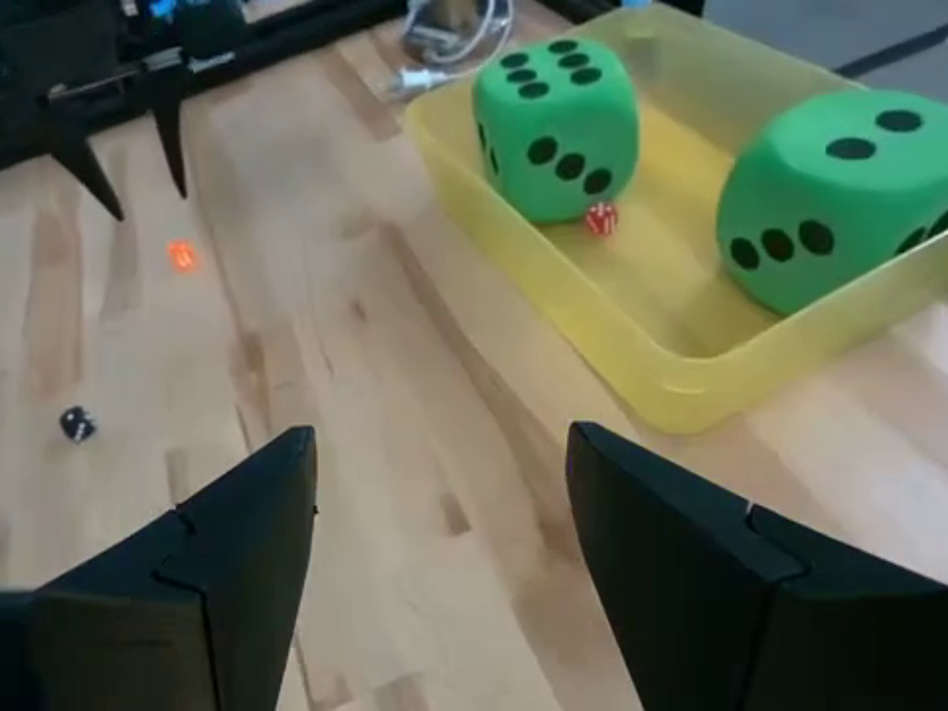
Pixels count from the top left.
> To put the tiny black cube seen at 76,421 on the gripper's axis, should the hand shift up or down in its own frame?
Down
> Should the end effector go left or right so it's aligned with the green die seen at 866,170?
Right
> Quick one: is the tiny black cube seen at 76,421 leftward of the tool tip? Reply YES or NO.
YES
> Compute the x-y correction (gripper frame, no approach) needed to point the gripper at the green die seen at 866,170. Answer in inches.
Right 7.0 in, up 1.3 in
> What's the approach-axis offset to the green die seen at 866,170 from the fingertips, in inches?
Roughly 6.8 in
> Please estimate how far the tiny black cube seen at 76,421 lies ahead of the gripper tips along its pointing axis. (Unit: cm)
Roughly 22.7 cm
